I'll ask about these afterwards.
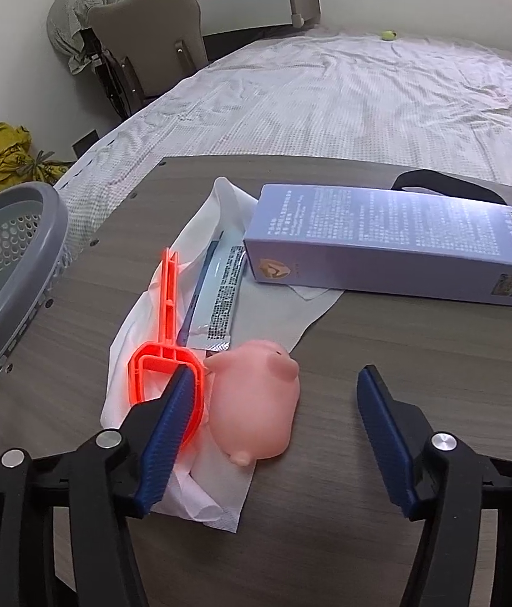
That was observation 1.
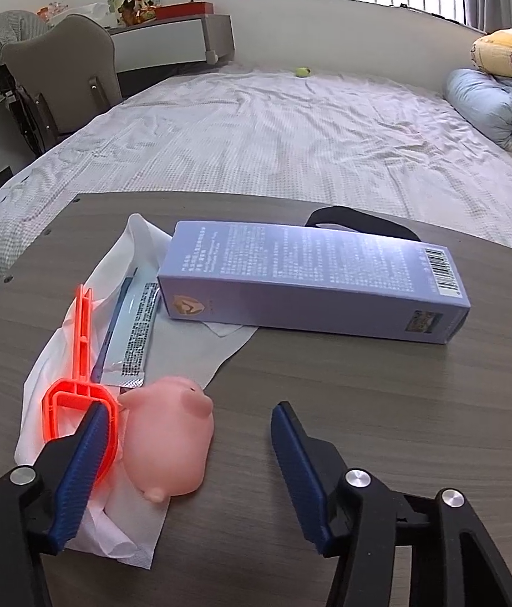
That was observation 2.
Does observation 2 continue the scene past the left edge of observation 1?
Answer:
no
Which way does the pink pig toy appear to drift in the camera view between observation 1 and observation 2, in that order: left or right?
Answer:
left
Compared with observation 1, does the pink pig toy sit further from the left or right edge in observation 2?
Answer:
right
